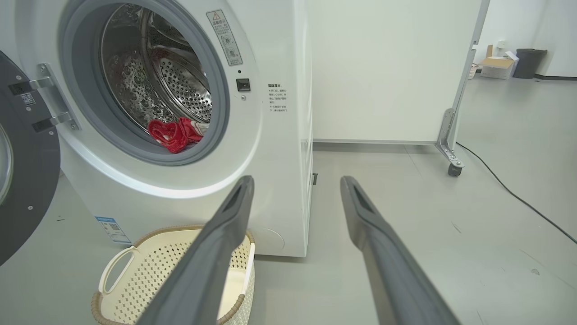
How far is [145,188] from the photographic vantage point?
1.580 feet

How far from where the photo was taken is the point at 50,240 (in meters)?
0.661

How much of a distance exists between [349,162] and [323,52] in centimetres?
44.7

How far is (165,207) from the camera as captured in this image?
0.495 meters

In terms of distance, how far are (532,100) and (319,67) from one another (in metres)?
1.769

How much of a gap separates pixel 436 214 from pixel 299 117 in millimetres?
600

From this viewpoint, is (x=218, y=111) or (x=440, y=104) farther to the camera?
(x=440, y=104)

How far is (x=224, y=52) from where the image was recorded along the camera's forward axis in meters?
0.324

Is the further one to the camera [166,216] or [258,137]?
[166,216]

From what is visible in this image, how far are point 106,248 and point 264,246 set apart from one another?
0.476 meters

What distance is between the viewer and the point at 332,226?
0.652 meters

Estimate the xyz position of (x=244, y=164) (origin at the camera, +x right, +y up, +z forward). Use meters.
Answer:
(-0.081, -0.006, 0.418)

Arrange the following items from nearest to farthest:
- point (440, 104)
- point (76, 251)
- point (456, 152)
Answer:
point (76, 251)
point (440, 104)
point (456, 152)

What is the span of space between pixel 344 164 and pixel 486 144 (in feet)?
2.341

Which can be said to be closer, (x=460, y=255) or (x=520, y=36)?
(x=460, y=255)

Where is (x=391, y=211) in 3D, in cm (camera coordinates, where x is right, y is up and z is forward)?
(32.7, -15.8, 69.8)

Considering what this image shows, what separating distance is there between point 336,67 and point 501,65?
2.354 m

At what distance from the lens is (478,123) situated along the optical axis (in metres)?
1.218

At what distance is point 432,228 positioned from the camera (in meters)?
0.633

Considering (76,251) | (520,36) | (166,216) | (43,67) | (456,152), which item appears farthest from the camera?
(520,36)

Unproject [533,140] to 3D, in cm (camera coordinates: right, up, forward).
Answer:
(120.8, 10.5, 103.1)

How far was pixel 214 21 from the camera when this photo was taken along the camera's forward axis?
0.994 ft

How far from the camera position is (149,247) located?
0.483 m
